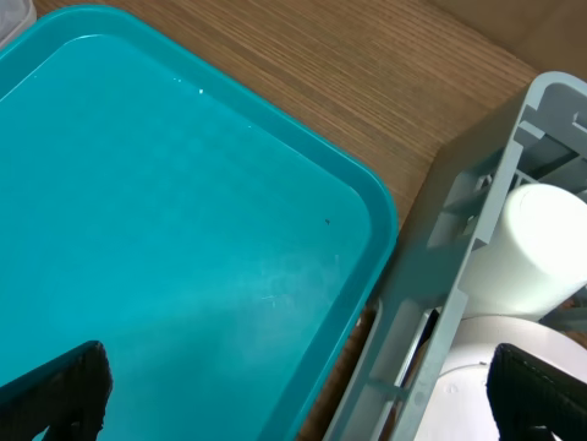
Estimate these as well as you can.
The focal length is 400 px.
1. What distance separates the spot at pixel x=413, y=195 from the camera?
31.6 cm
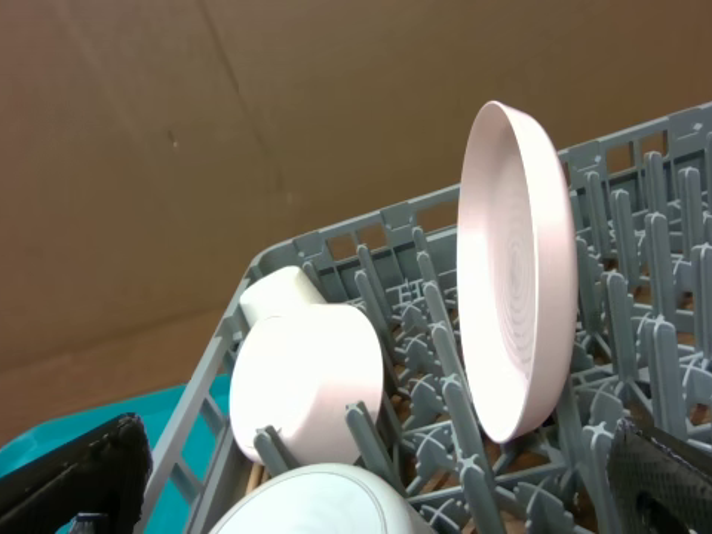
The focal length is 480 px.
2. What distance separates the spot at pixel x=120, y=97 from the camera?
56.7 cm
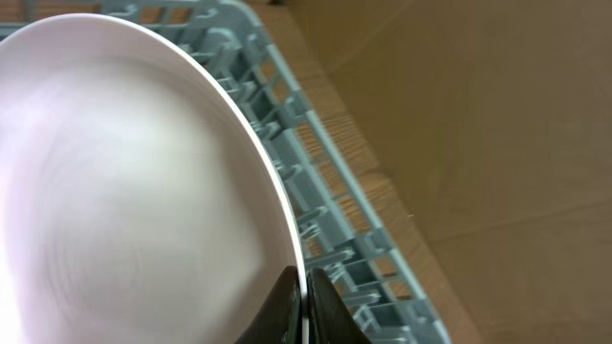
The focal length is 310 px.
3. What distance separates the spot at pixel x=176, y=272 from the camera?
10.7 cm
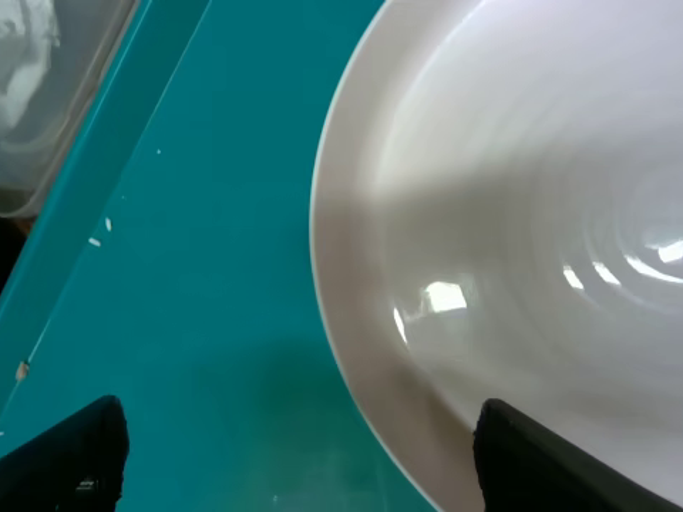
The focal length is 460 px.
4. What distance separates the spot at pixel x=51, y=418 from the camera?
18.3 cm
